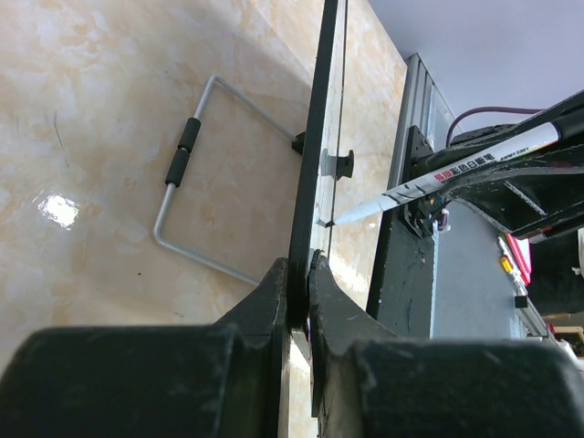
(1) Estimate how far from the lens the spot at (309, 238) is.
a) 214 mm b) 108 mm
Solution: b)
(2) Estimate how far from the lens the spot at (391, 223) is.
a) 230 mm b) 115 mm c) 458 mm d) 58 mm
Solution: c)
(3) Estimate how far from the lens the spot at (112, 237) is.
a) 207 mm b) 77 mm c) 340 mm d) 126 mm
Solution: a)
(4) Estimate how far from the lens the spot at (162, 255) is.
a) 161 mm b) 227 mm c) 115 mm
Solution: b)
